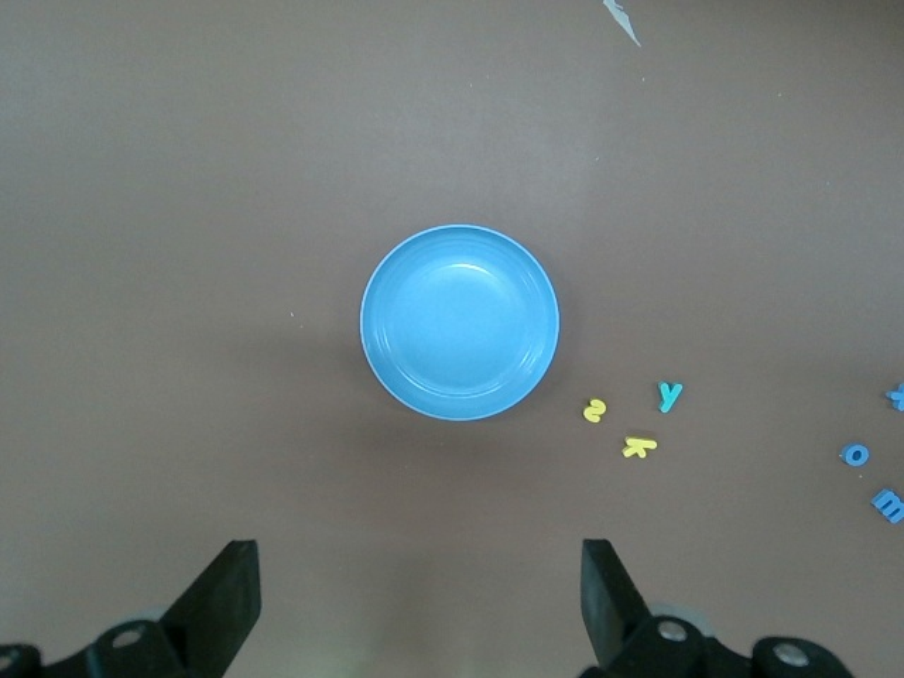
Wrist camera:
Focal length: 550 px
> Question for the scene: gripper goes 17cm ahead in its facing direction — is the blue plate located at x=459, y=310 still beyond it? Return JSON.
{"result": true}
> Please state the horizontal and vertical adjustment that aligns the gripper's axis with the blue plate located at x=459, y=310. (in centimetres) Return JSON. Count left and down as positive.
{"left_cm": -1.3, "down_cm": -6.3}
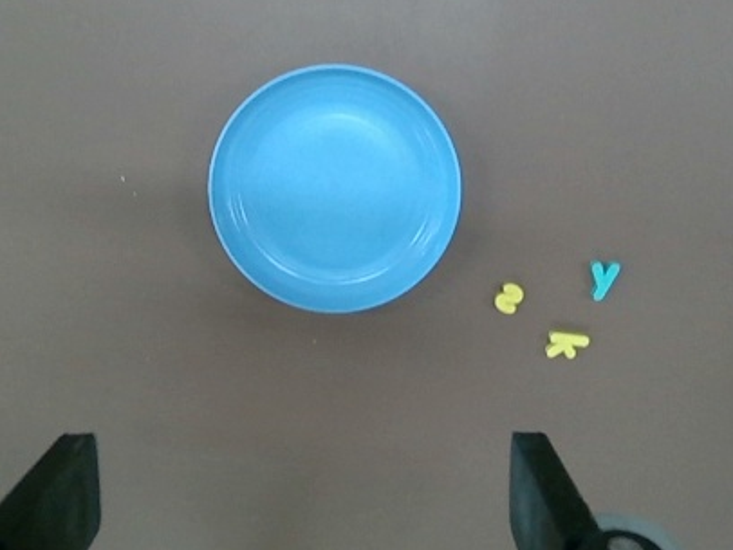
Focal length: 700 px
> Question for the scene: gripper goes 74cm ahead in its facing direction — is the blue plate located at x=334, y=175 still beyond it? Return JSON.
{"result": false}
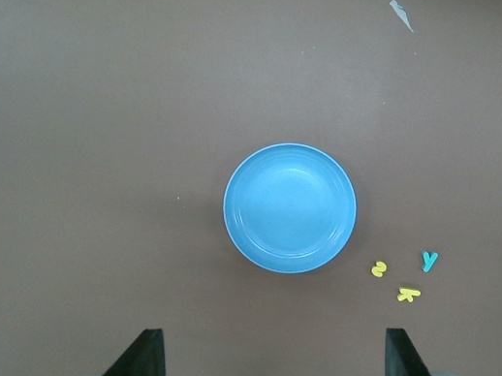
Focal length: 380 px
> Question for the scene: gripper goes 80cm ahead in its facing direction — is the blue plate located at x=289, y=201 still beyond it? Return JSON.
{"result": false}
